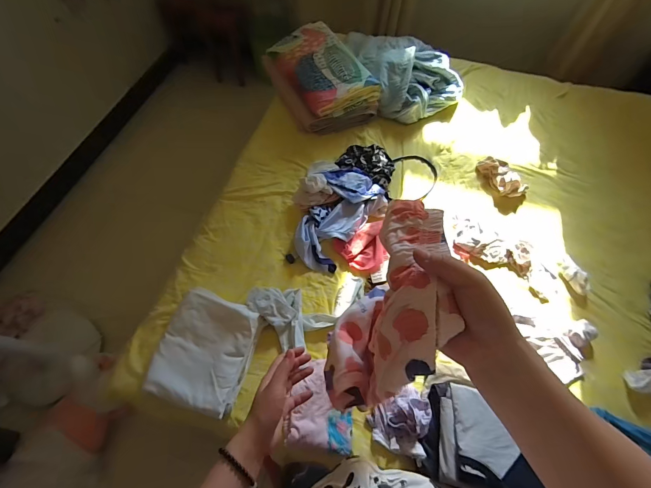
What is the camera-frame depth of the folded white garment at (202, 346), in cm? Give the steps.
Opposite edges: (226, 300), (182, 406)
Real span across the line of sight: about 29.6 cm
Span in the image = sqrt((226 - 182)^2 + (406 - 300)^2) = 115 px
Focal length: about 310 px
Distance = focal length * real span / span in the image = 310 * 29.6 / 115 = 79.8 cm
